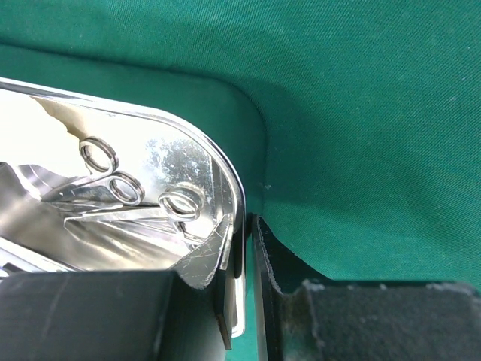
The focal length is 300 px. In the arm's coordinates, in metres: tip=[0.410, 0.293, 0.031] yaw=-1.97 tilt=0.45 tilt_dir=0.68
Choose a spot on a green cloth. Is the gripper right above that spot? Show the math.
Green cloth: at (363, 88)
Spot straight below the gripper: (253, 204)
Offset right in the image ~ 0.041 m
Offset up in the image ~ 0.069 m
Image right, in the arm's axes = (cos(yaw), sin(yaw)) = (cos(-1.97), sin(-1.97)) = (-0.389, -0.921)
Image up, in the arm's axes = (-sin(yaw), cos(yaw)) = (0.921, -0.389)
Move = offset right * image right + offset up * image up = 0.041 * (-0.389, -0.921) + 0.069 * (0.921, -0.389) = (0.048, -0.065) m
Target = tip + move = (0.410, 0.293) + (0.048, -0.065) = (0.458, 0.228) m
Length of the move = sqrt(0.048**2 + (-0.065)**2) = 0.081 m
Lined up (within 0.02 m)? 0.081 >= 0.02, so no
